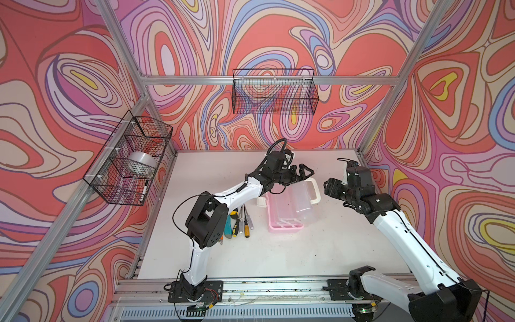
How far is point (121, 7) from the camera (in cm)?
72.6
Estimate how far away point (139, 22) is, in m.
0.764
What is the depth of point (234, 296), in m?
0.739
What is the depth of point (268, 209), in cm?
89.2
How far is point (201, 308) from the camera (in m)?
0.708
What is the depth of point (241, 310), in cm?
71.0
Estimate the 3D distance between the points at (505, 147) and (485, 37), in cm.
33.8
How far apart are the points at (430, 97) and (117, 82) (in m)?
1.244
